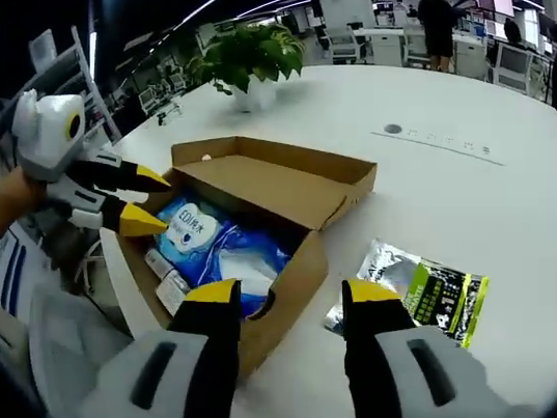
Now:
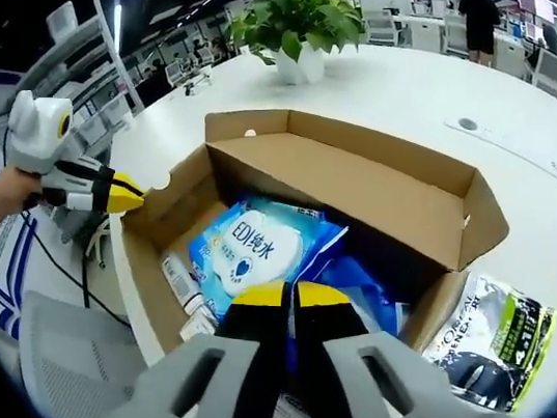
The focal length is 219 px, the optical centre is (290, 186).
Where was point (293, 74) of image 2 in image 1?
[246, 103]
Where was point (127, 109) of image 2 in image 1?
[105, 138]
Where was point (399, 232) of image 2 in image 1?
[282, 209]
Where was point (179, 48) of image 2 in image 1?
[152, 74]
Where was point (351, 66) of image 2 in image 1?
[301, 89]
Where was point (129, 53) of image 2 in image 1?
[104, 80]
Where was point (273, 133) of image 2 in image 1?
[225, 155]
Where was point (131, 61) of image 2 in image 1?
[106, 89]
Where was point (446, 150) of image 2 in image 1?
[365, 154]
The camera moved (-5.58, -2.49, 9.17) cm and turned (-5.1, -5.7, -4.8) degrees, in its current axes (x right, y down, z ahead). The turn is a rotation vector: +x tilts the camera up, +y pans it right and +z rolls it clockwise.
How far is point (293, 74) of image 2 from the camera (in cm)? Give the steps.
Match in image 1: (246, 103)
Lens distortion: too large to triangulate
Depth ≈ 56.5 cm
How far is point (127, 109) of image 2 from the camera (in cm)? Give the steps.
Match in image 1: (105, 138)
Lens distortion: too large to triangulate
Depth ≈ 160.7 cm
